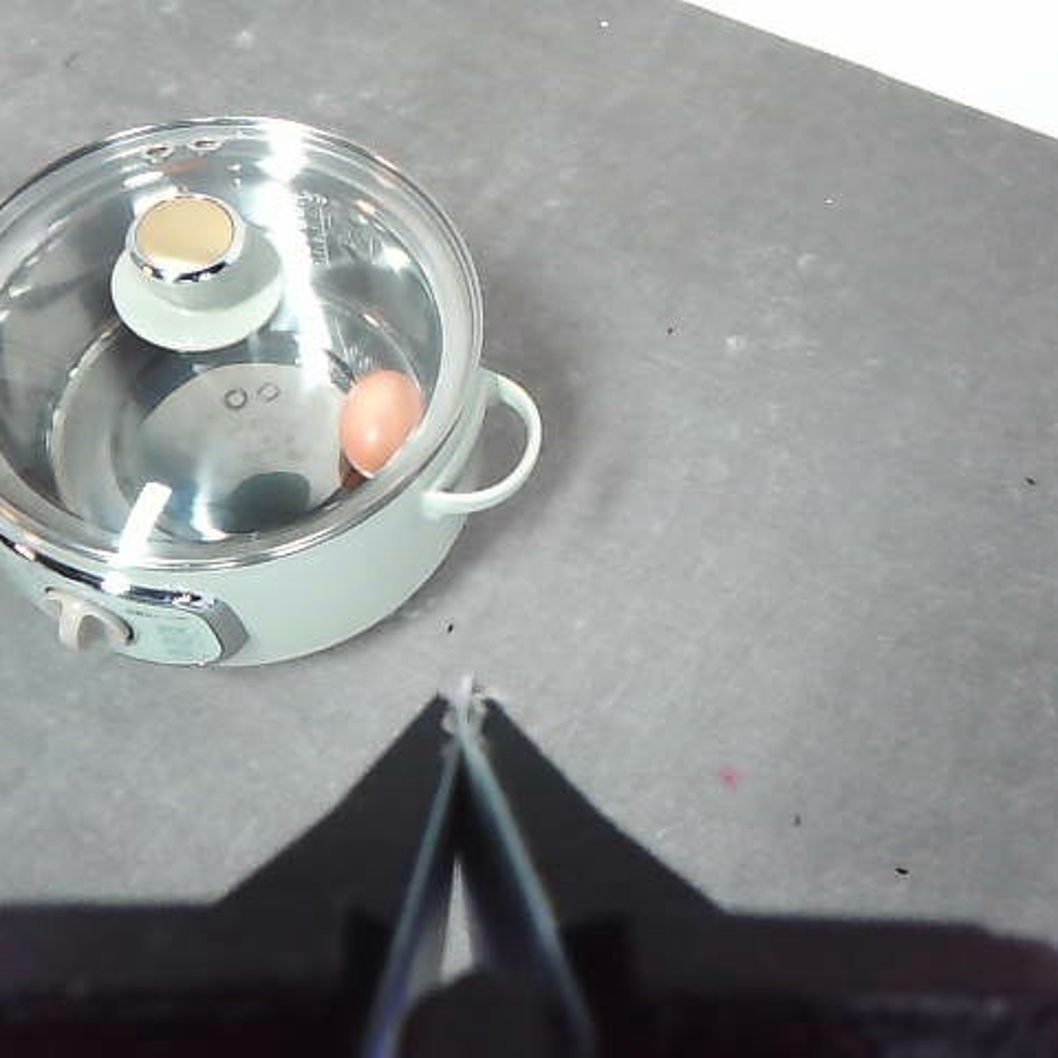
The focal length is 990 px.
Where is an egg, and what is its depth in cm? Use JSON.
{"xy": [382, 415], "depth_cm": 47.6}
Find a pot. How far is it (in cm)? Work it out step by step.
Pixel: (300, 598)
Opposite edges: (112, 137), (338, 645)
Size in pixels = sqrt((338 - 112)^2 + (645 - 137)^2) = 556 px
Real size ≈ 25.8 cm
Distance from the camera = focal length * real size / size in pixels = 990 * 25.8 / 556 = 45.9 cm
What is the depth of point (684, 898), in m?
0.082
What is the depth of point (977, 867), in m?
0.480
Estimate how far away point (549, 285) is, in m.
0.621
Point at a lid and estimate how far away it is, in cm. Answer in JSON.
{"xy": [201, 331], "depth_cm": 39.2}
